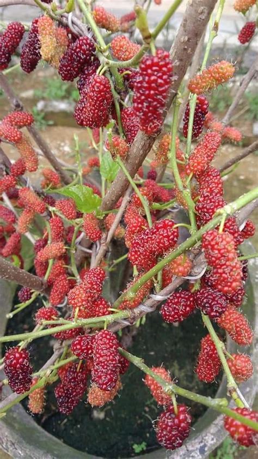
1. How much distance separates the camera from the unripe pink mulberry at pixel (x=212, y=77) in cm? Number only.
32.1
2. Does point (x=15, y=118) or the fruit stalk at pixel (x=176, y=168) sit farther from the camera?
point (x=15, y=118)
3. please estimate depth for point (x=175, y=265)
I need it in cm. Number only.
32.6
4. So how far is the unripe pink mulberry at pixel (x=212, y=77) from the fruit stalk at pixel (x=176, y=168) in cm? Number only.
5.3
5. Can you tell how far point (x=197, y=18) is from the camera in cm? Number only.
28.4
